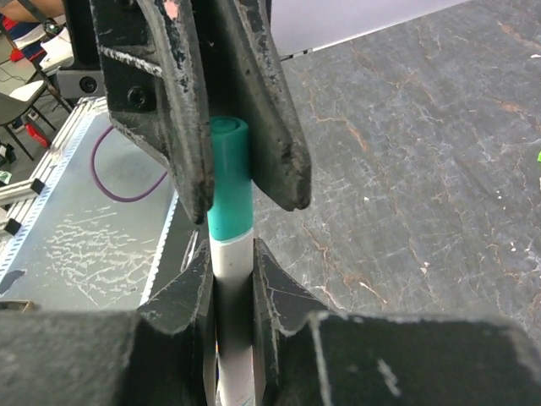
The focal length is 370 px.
Q: Tell me how far into the scene the spot at pixel (37, 40) sits, measured from the camera.
1. 71.9 cm
2. 439.4 cm
3. 131.5 cm
4. 240.3 cm
A: 3
Q: How much more distant than the spot at pixel (338, 185) is the spot at pixel (150, 161)?
1. 34.3 cm
2. 19.3 cm
A: 2
Q: Depth of the spot at pixel (175, 62) from the viewer?
1. 31.1 cm
2. 15.7 cm
3. 4.0 cm
4. 7.9 cm
A: 4
Q: how far between the spot at pixel (176, 346) and the spot at pixel (338, 185)
1. 44.1 cm
2. 107.2 cm
3. 167.0 cm
4. 68.8 cm
A: 1
